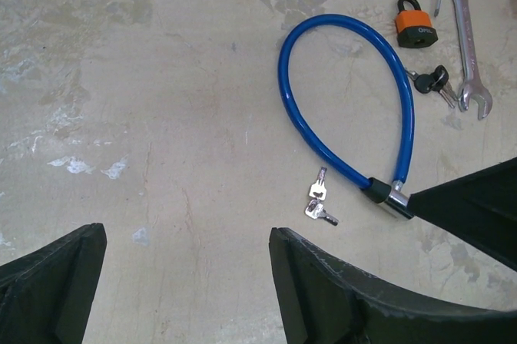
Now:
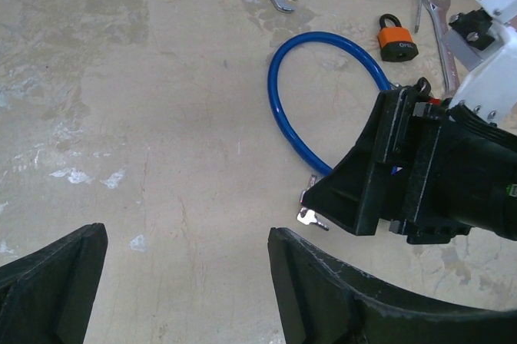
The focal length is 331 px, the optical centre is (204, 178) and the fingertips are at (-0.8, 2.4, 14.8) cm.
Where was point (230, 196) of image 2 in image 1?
[236, 189]
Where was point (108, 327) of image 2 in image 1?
[109, 322]
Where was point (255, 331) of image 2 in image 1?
[259, 327]
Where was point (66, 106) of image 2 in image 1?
[65, 90]
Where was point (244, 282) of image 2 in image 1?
[249, 277]
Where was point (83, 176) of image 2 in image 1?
[83, 166]
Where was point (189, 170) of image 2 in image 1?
[194, 161]
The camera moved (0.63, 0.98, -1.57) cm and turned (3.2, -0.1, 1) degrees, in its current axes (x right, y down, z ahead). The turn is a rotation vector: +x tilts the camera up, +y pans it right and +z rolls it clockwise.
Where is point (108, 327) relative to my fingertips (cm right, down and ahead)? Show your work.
Same point in image 1: (109, 322)
Lens distortion: small
With the camera's turn undone = (109, 322) rotated by (-3.2, 0.1, -1) degrees = (110, 346)
Parallax in y = 346 - 327 = 19 px
Pixels from centre = 346 - 178 = 168 px
Depth = (focal length * move down - pixels from centre * move ahead) / parallax = (331 * 0.98 - 168 * (-1.57)) / 19 = (324.38 - (-263.76)) / 19 = 588.14 / 19 = 31.0 cm
Right of the camera = (x - centre x) * depth / focal length = (108 - 204) * 31.0 / 331 = -9.0 cm
Down from the camera = (y - centre y) * depth / focal length = (327 - 178) * 31.0 / 331 = 14.0 cm
From the fingertips = (right, down, depth) - fingertips = (-9.0, 14.0, 31.0) - (-0.8, 2.4, 14.8) = (-8.2, 11.6, 16.2) cm
Between the fingers? no
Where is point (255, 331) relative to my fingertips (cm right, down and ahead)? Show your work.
Same point in image 1: (259, 327)
Lens distortion: small
With the camera's turn undone = (259, 327) rotated by (-3.2, 0.1, -1) degrees = (264, 349)
Parallax in y = 349 - 331 = 18 px
Pixels from centre = 349 - 178 = 171 px
Depth = (focal length * move down - pixels from centre * move ahead) / parallax = (331 * 0.98 - 171 * (-1.57)) / 18 = (324.38 - (-268.47)) / 18 = 592.85 / 18 = 32.9 cm
Right of the camera = (x - centre x) * depth / focal length = (255 - 204) * 32.9 / 331 = 5.1 cm
Down from the camera = (y - centre y) * depth / focal length = (331 - 178) * 32.9 / 331 = 15.2 cm
From the fingertips = (right, down, depth) - fingertips = (5.1, 15.2, 32.9) - (-0.8, 2.4, 14.8) = (5.9, 12.8, 18.1) cm
Between the fingers? no
